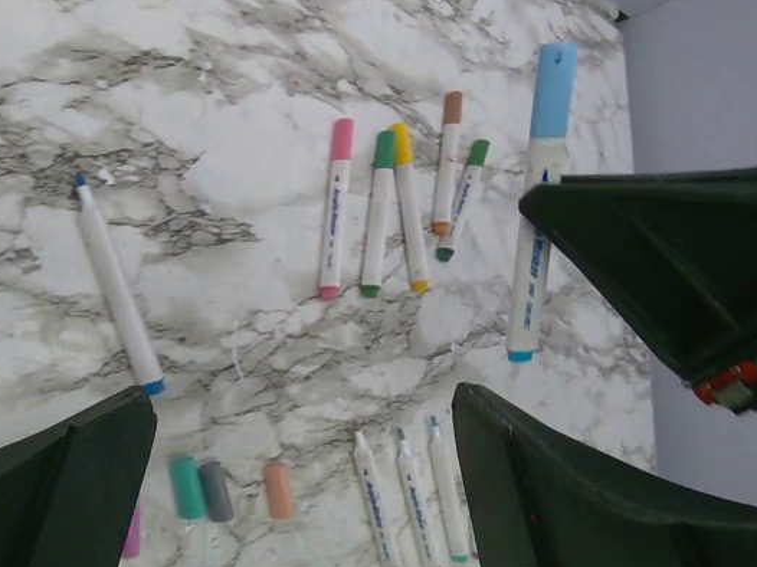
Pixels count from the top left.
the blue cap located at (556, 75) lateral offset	Right: 8.5 centimeters
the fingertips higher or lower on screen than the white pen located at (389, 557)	Higher
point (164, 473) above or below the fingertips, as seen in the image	Below
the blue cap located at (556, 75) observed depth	18.9 centimeters
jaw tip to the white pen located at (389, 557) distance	26.4 centimeters
